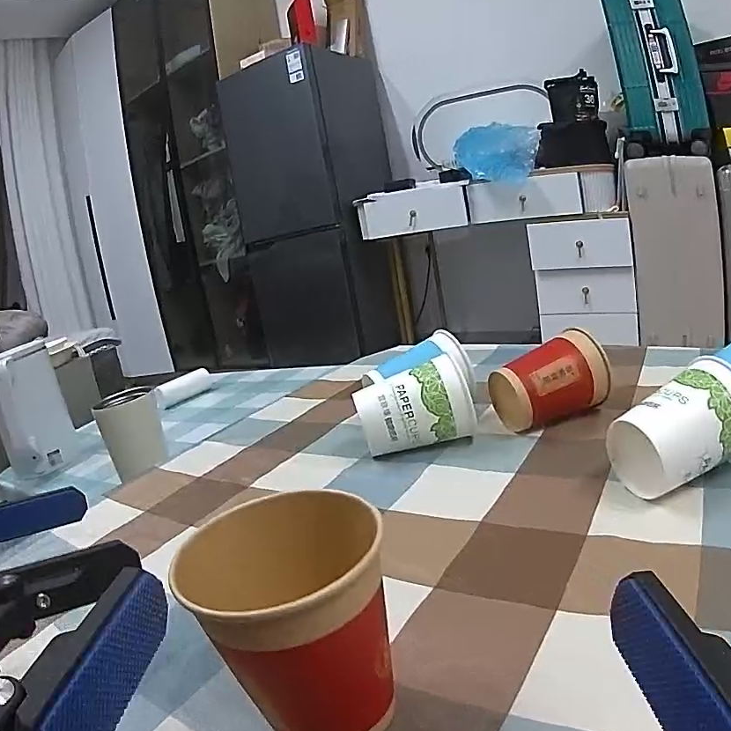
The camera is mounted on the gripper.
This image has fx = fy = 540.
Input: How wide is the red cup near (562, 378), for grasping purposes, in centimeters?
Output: I'd estimate 6.0 cm.
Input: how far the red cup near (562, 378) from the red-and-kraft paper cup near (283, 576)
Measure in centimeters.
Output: About 28.7 cm, straight-line.
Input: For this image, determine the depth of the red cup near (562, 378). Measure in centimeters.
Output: 40.9 cm from the camera.
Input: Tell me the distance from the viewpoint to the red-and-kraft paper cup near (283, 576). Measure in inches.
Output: Depth: 8.1 in.
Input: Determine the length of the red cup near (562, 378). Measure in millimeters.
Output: That's around 102 mm.
